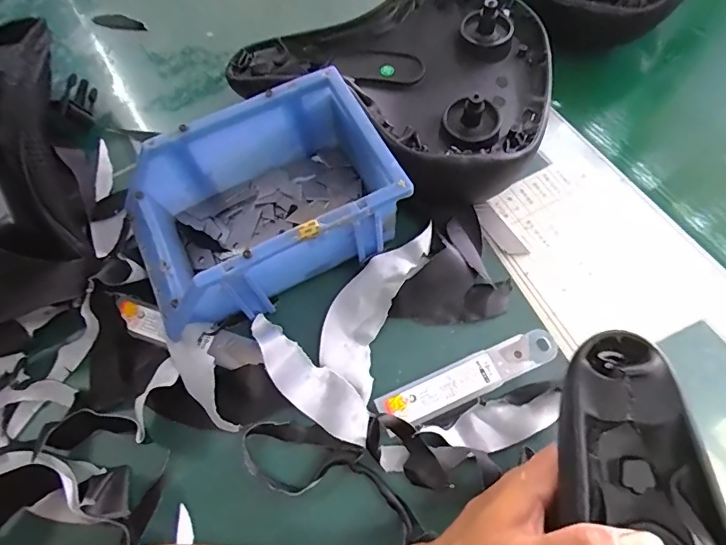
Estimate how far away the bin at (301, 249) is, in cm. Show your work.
Endpoints: (144, 267), (399, 164)
Real size ~ 19.1 cm
Apparent size = sqrt((399 - 144)**2 + (267 - 164)**2) = 275 px
Focal length ~ 470 px
Depth = focal length * real size / apparent size = 470 * 19.1 / 275 = 32.6 cm
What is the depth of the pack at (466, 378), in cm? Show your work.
Endpoints: (381, 413), (549, 335)
Real size ~ 12.0 cm
Apparent size = sqrt((549 - 381)**2 + (413 - 335)**2) = 185 px
Depth = focal length * real size / apparent size = 470 * 12.0 / 185 = 30.5 cm
